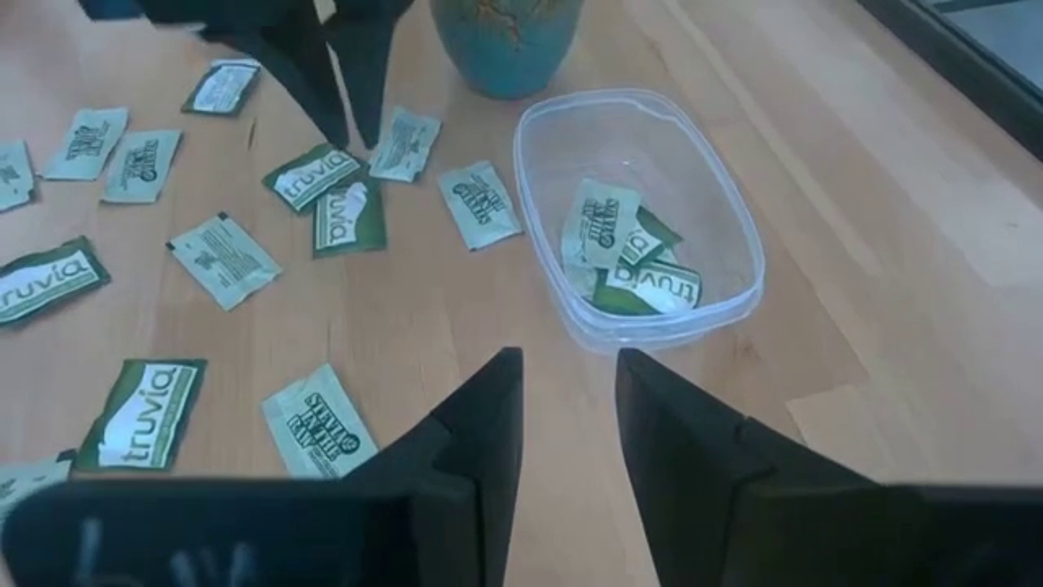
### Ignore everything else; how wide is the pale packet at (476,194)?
3.4 centimetres, roughly.

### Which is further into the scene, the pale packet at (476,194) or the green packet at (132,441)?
The pale packet is more distant.

